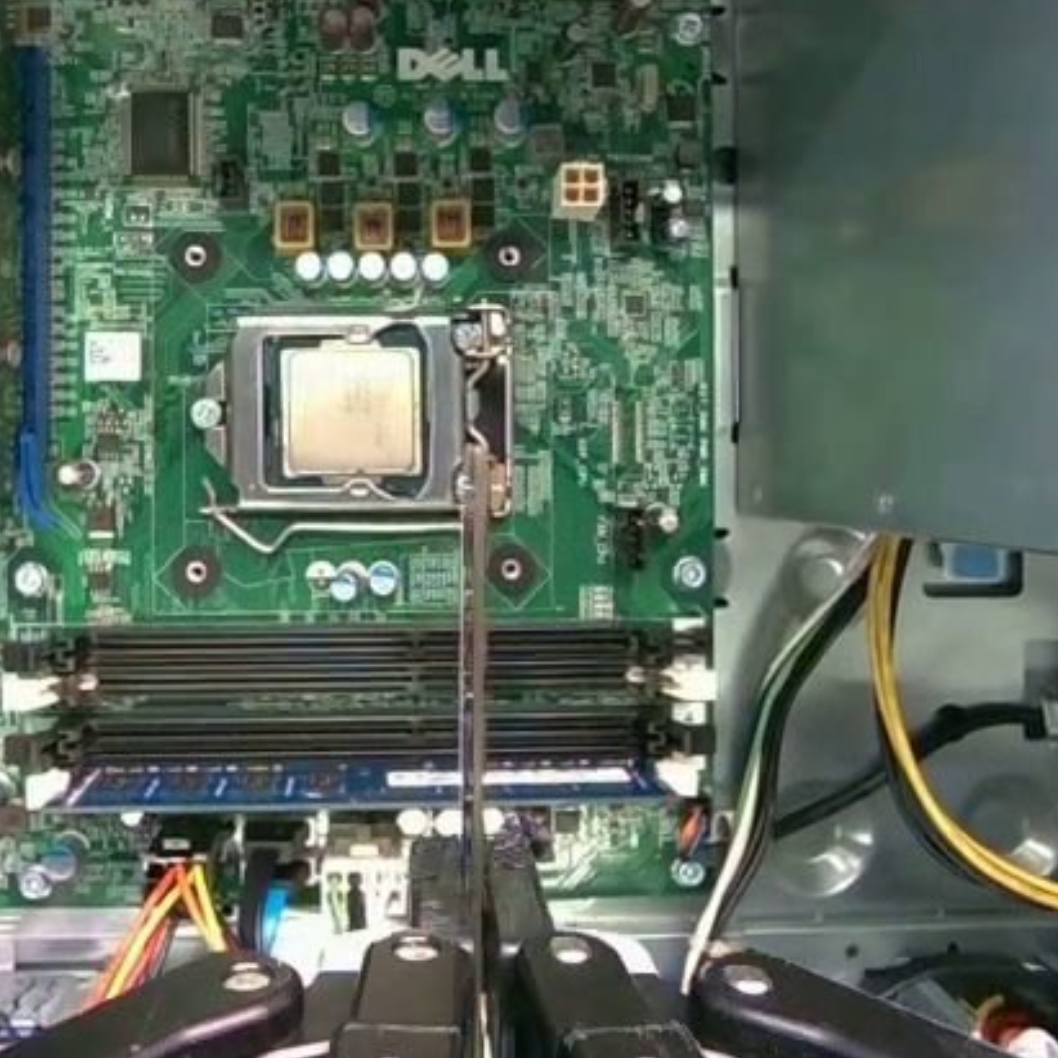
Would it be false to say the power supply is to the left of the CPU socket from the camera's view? Yes.
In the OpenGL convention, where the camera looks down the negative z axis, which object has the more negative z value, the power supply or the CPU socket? The CPU socket.
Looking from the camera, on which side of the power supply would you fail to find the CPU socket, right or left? Right.
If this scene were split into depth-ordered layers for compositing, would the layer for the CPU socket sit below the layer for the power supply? Yes.
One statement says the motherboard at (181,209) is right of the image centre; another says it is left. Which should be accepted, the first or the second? The second.
